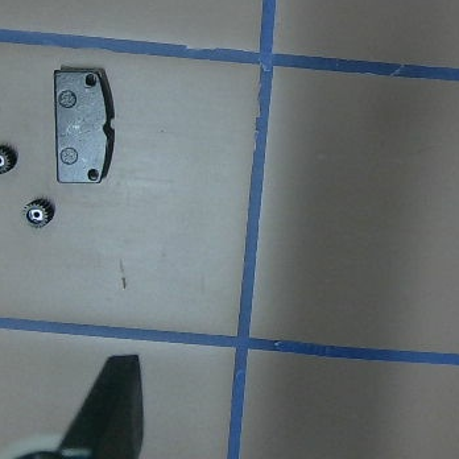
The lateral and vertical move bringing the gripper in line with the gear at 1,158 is nine inches to the left and zero inches up.
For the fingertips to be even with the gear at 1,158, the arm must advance thirteen inches.
